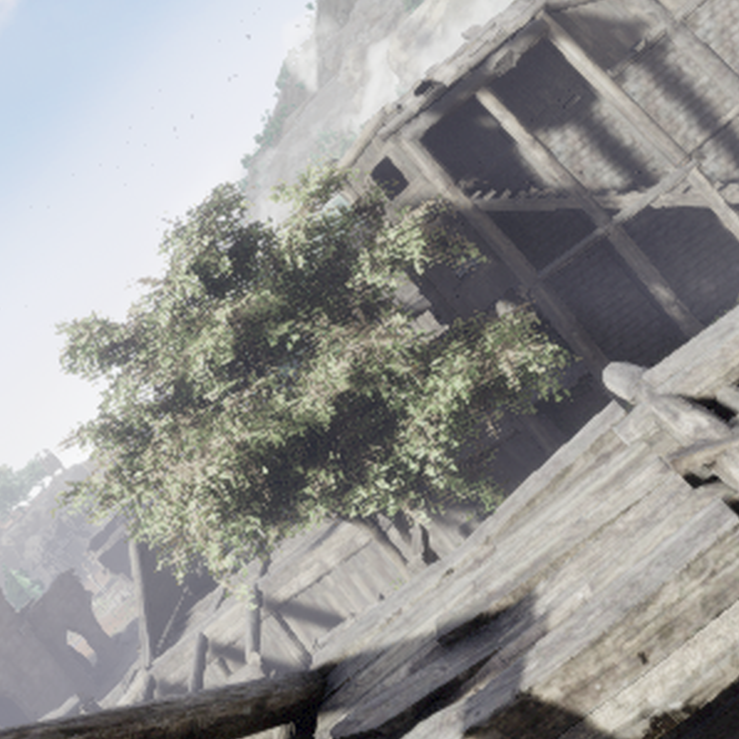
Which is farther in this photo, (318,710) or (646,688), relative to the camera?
(318,710)

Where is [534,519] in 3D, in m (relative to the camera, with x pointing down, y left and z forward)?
(1.36, -1.53, 8.49)

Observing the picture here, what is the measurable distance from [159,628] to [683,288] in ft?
63.9

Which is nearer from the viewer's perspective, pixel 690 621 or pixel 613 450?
pixel 690 621

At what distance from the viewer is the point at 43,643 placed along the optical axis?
1877 inches

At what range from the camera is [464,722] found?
6.55 m

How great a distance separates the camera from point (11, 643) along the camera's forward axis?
44736 mm

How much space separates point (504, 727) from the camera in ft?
21.2

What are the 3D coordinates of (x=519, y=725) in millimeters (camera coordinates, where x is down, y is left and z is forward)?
(2444, -990, 6456)

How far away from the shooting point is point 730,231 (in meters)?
22.9

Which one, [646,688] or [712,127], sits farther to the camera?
[712,127]

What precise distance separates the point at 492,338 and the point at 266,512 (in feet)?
21.0

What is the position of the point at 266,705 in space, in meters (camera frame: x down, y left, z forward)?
(2.98, 1.01, 7.86)

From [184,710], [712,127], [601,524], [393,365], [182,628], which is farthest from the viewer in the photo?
[182,628]

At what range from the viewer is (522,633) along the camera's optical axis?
23.6ft

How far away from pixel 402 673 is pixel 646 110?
61.8 feet

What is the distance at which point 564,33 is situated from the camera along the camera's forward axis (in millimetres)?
19890

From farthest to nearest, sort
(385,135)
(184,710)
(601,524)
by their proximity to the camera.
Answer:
(385,135), (601,524), (184,710)

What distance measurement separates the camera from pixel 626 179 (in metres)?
22.8

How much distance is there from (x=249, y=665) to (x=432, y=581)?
1537cm

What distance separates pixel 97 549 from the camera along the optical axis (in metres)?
58.7

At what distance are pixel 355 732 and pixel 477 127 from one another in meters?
18.6

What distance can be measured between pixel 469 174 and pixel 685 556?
18210mm
